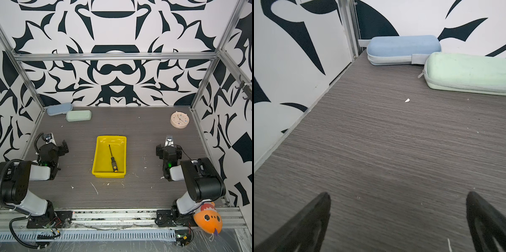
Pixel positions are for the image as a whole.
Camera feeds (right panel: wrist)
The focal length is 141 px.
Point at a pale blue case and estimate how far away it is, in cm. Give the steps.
Position in the image: (402, 47)
Endpoints: (366, 51), (441, 49)
Size in pixels = √((441 − 366)² + (51 − 49)²) = 75 px
Actual size ≈ 18.0 cm
Distance = focal length × actual size ÷ size in pixels = 141 × 18.0 ÷ 75 = 33.8 cm
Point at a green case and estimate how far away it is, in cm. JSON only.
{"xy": [473, 72], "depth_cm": 25.3}
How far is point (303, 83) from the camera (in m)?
0.309
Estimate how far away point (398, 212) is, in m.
0.145
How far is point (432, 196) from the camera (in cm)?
15.5
